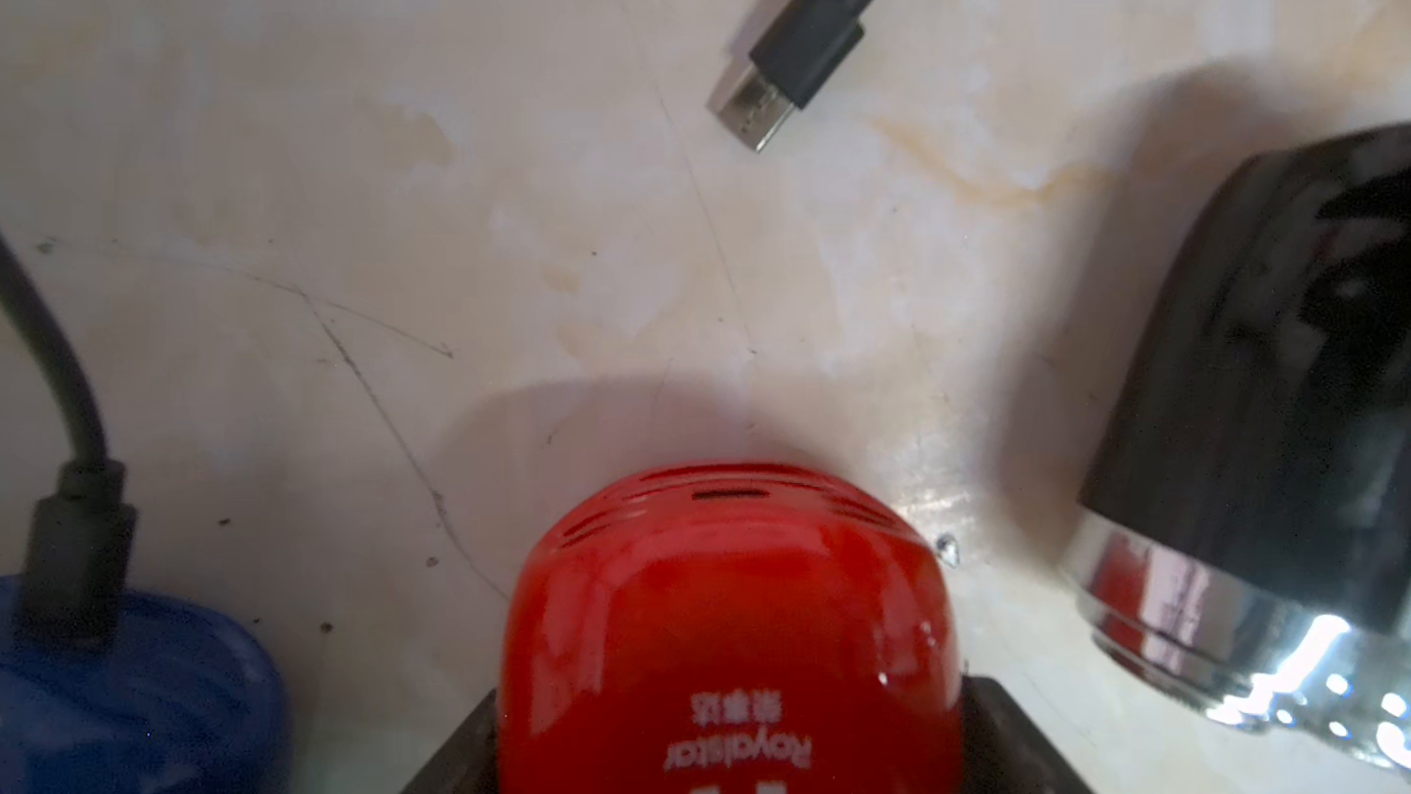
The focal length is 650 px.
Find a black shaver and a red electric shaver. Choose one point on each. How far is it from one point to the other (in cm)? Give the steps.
Black shaver: pixel (1352, 448), depth ≈ 6.9 cm
Red electric shaver: pixel (733, 658), depth ≈ 6.8 cm
Offset in the image plane ≈ 6.8 cm
Depth offset = 6.9 - 6.8 = 0.1 cm
Straight-line distance = sqrt(offset in the image plane^2 + depth offset^2) = sqrt(6.8^2 + 0.1^2) = 6.8 cm
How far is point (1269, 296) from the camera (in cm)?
7.5
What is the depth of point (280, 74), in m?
0.09
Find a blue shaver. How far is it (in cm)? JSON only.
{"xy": [22, 760], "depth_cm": 6.6}
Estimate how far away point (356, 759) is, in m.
0.10
